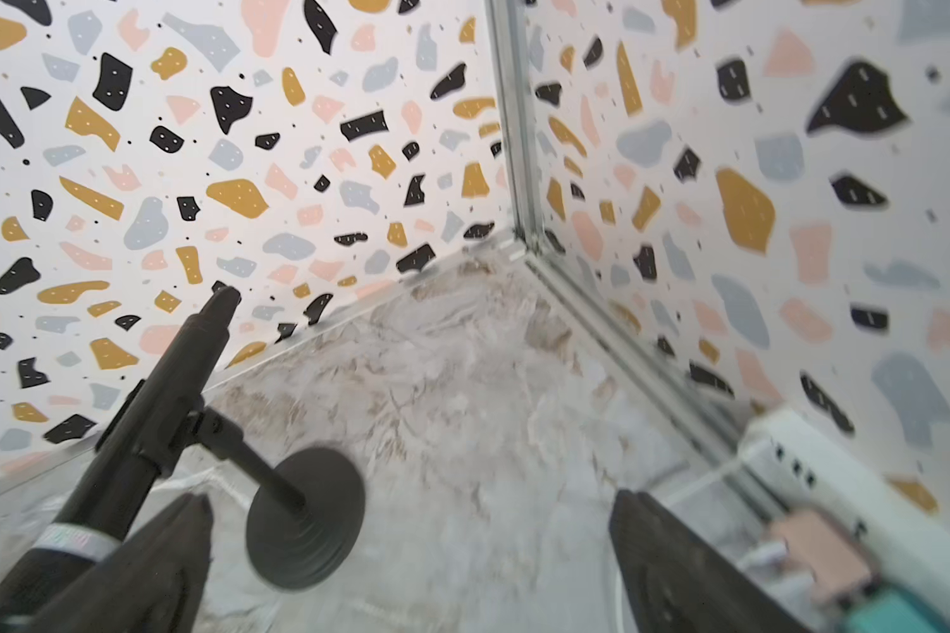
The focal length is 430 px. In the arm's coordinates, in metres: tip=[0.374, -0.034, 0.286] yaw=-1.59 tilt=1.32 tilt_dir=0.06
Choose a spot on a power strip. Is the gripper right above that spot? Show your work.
Power strip: at (811, 472)
Going straight down, the gripper lands: below the picture
Gap right in the picture ≈ 0.212 m
Gap up in the picture ≈ 0.101 m
Picture right, in the arm's axes = (cos(yaw), sin(yaw)) = (cos(-1.59), sin(-1.59)) = (-0.019, -1.000)
Picture up, in the arm's axes = (-sin(yaw), cos(yaw)) = (1.000, -0.019)
Move = gap right * picture right + gap up * picture up = 0.212 * (-0.019, -1.000) + 0.101 * (1.000, -0.019) = (0.097, -0.214) m
Goal = tip + move = (0.374, -0.034) + (0.097, -0.214) = (0.471, -0.248) m
Distance to move = sqrt(0.097^2 + (-0.214)^2) = 0.235 m
Lined up (within 0.02 m)? 0.235 >= 0.02, so no
